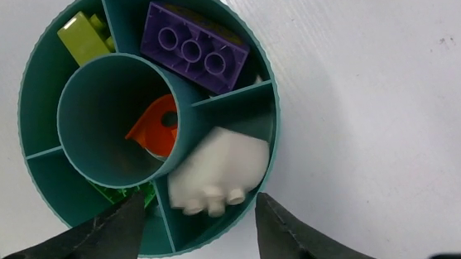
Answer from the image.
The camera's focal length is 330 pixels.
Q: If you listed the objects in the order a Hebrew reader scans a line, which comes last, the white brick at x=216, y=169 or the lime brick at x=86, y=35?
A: The lime brick
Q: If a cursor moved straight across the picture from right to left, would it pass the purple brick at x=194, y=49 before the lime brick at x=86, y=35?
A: Yes
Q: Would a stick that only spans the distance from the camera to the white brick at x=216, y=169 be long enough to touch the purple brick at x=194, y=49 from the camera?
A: No
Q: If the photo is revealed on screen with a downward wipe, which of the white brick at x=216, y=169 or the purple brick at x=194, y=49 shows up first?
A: The purple brick
